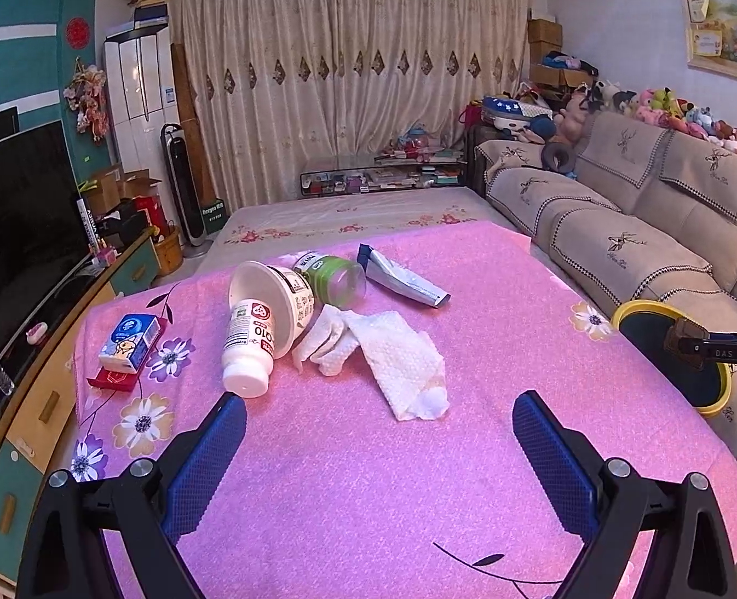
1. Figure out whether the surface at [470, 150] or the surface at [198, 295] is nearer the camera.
the surface at [198, 295]
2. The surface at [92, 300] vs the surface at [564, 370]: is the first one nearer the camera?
no
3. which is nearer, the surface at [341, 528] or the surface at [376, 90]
the surface at [341, 528]
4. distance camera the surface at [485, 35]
about 201 cm
